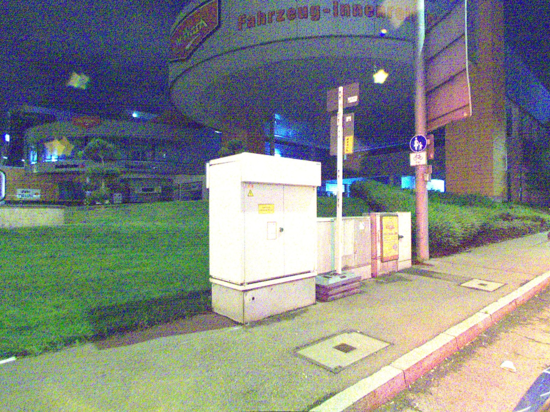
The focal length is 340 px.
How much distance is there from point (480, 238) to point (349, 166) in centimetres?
3882

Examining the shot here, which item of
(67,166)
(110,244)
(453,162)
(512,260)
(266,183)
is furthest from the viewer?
(67,166)

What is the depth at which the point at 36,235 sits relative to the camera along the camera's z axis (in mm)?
5973

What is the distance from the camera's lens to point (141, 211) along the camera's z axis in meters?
11.3

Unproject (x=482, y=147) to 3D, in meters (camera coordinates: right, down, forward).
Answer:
(14.84, -4.06, 24.06)

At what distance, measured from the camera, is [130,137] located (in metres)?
48.6

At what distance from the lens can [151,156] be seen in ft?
161

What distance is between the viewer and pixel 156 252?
20.5 feet

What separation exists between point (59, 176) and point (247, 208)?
64117mm

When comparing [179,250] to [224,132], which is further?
[224,132]

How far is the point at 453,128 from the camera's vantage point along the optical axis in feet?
83.8

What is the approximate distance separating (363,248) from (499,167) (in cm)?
2312

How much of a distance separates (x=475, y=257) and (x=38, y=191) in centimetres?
6356

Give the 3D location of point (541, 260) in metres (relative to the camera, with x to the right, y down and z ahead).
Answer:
(6.41, 1.27, 8.12)

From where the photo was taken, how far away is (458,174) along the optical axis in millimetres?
25328

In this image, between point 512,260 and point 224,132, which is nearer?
point 512,260

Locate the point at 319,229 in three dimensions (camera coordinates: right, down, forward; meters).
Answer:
(0.70, 0.35, 5.34)

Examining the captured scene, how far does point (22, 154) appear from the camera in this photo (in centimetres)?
5392

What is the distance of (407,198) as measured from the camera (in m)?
12.1

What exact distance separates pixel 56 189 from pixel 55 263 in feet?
202

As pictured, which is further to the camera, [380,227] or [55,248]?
[380,227]

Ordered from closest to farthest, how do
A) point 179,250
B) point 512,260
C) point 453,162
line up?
point 179,250 < point 512,260 < point 453,162

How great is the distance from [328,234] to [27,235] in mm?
5070
